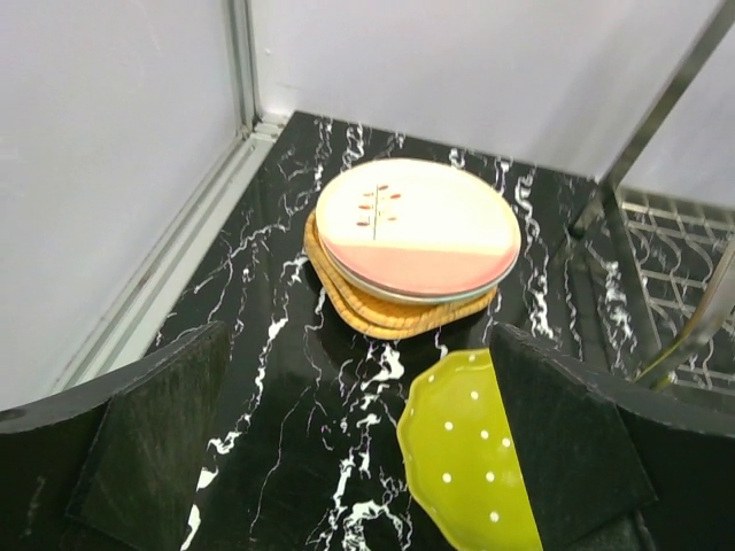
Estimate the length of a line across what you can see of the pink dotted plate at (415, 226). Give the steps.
Real span ≈ 20.6 cm
Edges: (318, 227), (518, 227)
Span in the image = 518 − 318 = 200 px
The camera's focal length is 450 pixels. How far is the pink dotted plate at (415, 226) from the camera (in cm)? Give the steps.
Distance = focal length × real span / span in the image = 450 × 20.6 / 200 = 46.4 cm
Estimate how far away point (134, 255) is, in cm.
53.4
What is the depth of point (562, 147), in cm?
68.1
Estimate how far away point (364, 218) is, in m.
0.464
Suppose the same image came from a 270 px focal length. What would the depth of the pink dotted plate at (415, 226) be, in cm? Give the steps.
Distance = focal length × real span / span in the image = 270 × 20.6 / 200 = 27.8 cm
